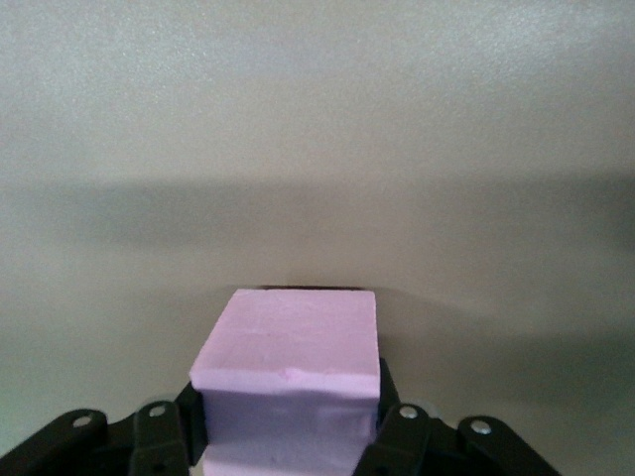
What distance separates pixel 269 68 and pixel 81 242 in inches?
4.88

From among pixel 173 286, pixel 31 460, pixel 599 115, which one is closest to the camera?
pixel 31 460

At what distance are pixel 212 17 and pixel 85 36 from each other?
0.055 metres

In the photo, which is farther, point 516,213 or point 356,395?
point 516,213

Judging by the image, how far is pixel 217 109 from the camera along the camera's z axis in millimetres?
161

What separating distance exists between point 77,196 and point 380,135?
0.469 ft

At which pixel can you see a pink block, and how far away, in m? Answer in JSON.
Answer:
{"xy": [288, 372], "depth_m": 0.119}

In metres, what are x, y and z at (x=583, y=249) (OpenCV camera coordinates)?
(0.111, 0.003, 0.161)

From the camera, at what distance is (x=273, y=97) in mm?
157

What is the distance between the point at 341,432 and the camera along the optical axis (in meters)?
0.122

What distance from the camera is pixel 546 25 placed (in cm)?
13.8

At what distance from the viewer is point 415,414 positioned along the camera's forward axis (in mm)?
113

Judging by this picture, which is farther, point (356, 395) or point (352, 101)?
point (352, 101)

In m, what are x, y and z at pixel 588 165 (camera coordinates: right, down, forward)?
(0.106, -0.031, 0.151)

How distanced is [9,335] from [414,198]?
22.7 cm

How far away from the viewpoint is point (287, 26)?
14.8 cm

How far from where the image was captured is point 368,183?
0.163 m

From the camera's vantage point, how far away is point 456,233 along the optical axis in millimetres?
165
